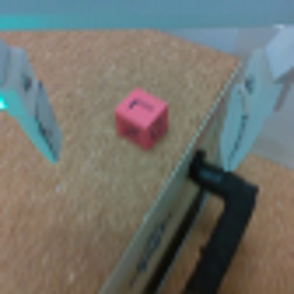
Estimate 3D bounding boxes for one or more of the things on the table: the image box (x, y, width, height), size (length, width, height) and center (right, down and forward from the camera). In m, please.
1. pink cube: [116, 88, 52, 62]; [0.038, 0.037, 0.037]; [-0.004, -0.024, 0.336] m

